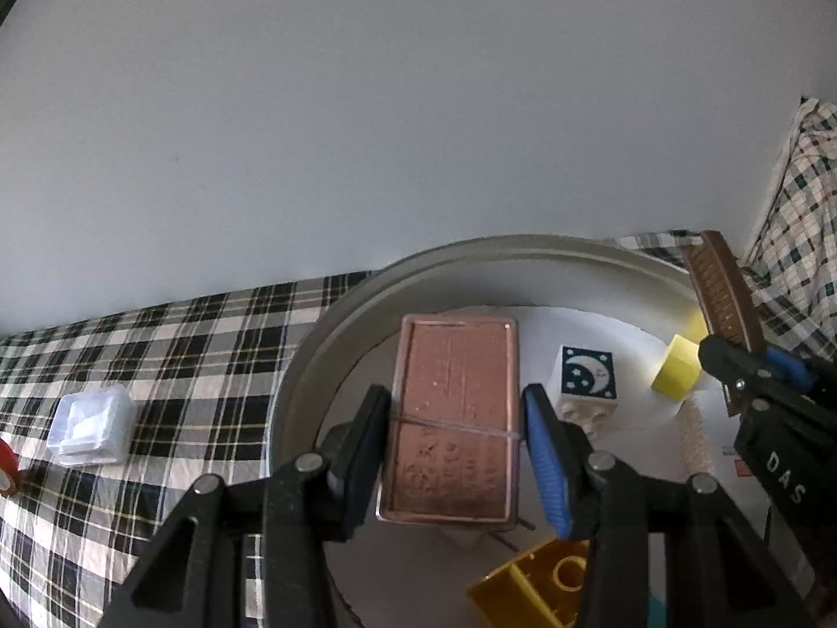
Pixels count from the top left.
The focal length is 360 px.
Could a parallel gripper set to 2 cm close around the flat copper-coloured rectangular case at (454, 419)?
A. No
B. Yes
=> A.
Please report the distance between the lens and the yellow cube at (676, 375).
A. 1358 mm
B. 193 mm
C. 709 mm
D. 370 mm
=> B.
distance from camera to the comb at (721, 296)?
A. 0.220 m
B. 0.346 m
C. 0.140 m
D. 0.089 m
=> C.
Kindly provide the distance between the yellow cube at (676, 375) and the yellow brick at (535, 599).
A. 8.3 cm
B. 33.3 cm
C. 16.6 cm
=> C.
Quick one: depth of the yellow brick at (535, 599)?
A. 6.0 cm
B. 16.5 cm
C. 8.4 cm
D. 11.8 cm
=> C.
